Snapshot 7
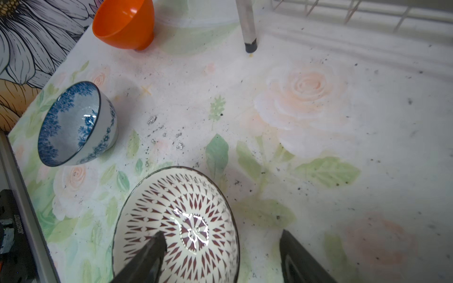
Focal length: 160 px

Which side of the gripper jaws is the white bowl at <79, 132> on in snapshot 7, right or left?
left

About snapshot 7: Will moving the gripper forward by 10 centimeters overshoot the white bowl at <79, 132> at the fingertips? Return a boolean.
false

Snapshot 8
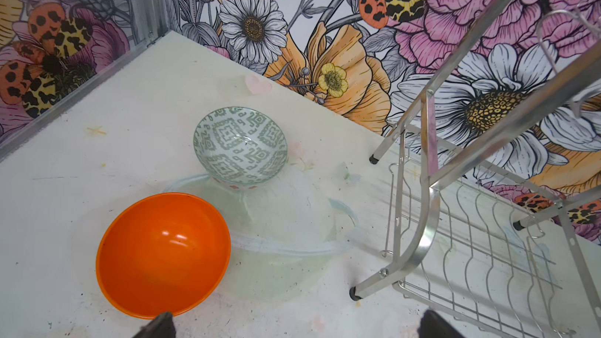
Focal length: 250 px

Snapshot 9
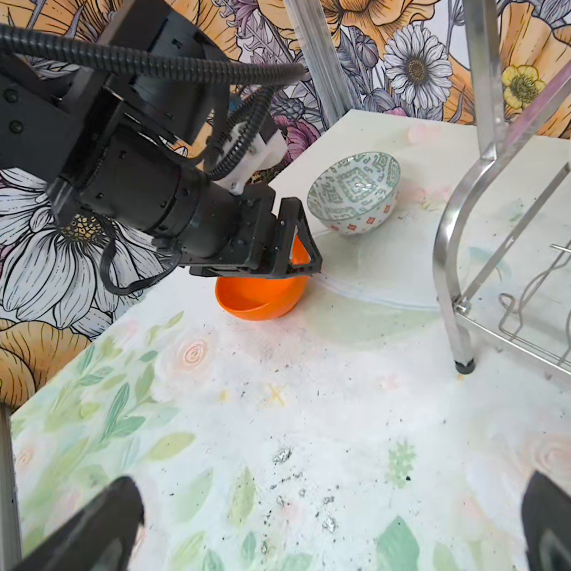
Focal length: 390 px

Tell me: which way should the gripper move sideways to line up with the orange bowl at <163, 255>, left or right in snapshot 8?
left

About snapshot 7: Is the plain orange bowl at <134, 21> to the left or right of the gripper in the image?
left

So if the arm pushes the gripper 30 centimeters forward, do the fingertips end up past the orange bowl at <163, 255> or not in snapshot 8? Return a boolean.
true

